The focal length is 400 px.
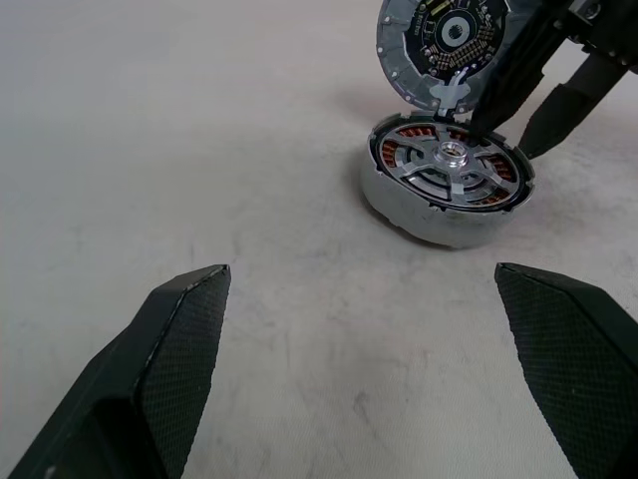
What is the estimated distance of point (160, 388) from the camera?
0.213ft

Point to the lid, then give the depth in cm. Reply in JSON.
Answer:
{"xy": [445, 41], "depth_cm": 23.1}

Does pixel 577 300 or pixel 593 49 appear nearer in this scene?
pixel 577 300

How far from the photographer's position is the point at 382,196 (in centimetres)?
20.8

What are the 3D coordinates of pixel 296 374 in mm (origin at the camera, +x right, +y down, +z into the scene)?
(-10, 51, 158)

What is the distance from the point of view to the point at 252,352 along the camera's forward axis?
162 millimetres

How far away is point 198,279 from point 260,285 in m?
0.099

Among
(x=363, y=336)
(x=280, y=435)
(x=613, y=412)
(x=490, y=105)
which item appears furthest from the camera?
(x=490, y=105)

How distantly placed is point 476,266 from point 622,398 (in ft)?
0.497

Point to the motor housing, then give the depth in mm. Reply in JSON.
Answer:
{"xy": [399, 205], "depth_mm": 202}

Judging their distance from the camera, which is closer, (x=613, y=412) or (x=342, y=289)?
(x=613, y=412)

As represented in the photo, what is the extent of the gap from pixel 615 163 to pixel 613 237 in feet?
0.304

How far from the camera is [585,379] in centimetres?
6.9

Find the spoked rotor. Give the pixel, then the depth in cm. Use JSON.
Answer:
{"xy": [449, 159], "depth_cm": 21.7}

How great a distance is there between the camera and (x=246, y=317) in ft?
0.566

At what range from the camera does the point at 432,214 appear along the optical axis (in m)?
0.194

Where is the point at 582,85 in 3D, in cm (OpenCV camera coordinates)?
(14.3, -8.9, 21.4)

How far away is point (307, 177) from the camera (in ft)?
0.789

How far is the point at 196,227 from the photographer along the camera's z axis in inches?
8.03

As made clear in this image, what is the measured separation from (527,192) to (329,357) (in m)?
0.135
